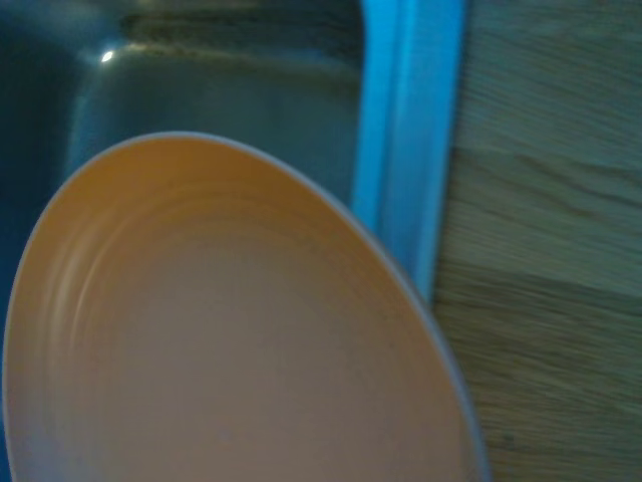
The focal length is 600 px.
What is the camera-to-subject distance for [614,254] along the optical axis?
274 mm

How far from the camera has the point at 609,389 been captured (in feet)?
0.899

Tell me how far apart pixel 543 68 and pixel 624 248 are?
9.1 centimetres

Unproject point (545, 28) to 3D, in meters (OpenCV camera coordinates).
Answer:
(0.101, -0.101, 0.284)

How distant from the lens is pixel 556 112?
282mm

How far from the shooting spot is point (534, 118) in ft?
0.936

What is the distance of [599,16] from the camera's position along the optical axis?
276mm

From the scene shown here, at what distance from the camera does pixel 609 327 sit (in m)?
0.274

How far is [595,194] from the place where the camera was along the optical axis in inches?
10.87

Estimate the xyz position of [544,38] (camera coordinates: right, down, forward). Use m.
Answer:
(0.101, -0.096, 0.284)

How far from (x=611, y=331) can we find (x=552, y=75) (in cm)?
12.1

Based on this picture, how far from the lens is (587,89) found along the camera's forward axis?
0.911ft

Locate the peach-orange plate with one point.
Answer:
[232,342]
